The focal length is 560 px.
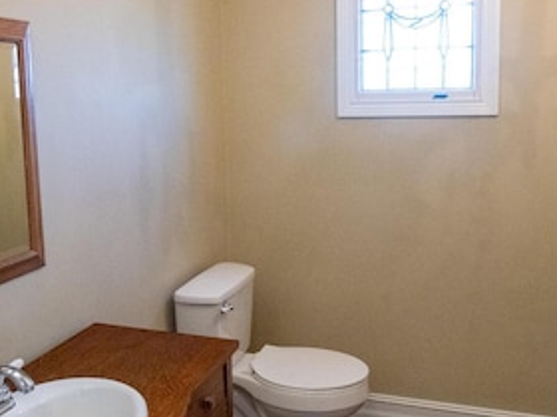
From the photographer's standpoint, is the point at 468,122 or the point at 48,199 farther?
the point at 468,122

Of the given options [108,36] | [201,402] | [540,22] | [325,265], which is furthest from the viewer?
[325,265]

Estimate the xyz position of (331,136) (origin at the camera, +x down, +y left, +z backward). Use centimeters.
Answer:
(-34, -24, -260)

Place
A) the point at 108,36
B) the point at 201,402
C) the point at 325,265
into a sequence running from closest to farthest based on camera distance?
1. the point at 201,402
2. the point at 108,36
3. the point at 325,265

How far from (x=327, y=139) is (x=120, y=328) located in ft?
4.24

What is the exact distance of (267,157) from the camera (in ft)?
8.89

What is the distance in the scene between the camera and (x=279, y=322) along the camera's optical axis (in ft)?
9.31

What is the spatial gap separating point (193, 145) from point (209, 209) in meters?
0.34

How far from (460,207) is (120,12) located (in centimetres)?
162

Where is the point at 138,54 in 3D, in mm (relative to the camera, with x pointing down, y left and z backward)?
(-578, 525, -2035)

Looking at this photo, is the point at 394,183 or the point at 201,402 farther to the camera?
the point at 394,183

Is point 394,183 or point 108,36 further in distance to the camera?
point 394,183

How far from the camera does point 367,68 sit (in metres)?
2.56

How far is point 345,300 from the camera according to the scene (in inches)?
107

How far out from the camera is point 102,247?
1.90 m

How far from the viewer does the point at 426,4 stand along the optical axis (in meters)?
2.46

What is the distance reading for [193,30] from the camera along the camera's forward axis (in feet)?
7.95

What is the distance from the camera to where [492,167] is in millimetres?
2412

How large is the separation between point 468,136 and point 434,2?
61 centimetres

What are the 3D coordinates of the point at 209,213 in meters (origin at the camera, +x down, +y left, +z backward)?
(0.02, 0.33, -2.67)

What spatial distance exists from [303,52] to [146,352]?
5.11 feet

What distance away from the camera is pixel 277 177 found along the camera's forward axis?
2.71 meters

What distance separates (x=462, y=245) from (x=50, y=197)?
173 centimetres
